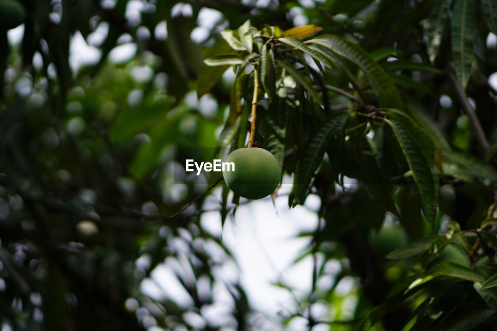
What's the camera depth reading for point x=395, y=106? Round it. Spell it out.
Forty-three inches
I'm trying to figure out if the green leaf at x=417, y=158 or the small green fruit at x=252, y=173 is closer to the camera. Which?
The small green fruit
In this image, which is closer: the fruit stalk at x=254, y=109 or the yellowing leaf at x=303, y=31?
The fruit stalk
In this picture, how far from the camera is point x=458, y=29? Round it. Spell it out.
Forty-eight inches
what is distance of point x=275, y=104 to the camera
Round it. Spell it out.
Forty-one inches
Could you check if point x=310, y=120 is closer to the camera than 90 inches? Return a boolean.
True
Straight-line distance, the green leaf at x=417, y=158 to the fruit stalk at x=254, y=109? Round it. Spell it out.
Ten inches
